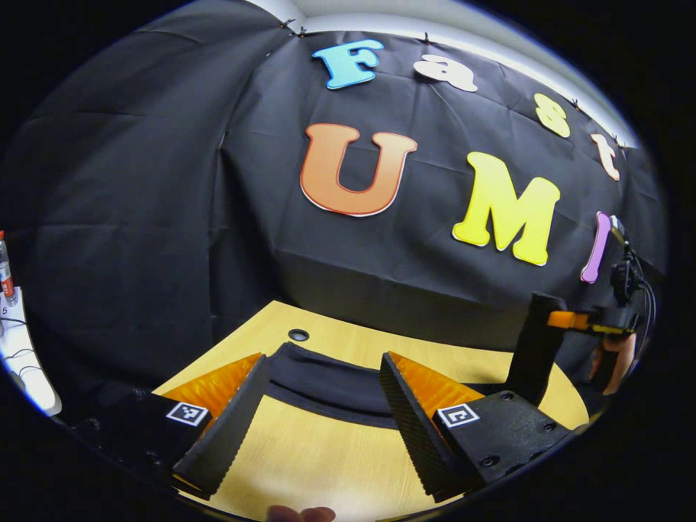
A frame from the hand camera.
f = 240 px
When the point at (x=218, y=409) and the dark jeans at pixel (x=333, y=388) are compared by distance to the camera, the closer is the point at (x=218, y=409).
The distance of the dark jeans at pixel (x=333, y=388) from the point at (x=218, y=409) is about 36.8 cm.
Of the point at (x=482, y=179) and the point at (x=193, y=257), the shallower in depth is the point at (x=482, y=179).
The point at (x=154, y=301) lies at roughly 54.5 cm from the camera.
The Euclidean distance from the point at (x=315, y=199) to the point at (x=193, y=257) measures 44.6 cm.
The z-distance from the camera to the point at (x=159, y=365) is 56.1 cm.
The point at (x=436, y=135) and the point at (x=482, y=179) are 19.1 cm apart.
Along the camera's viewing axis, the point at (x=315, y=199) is 62.1 cm out.
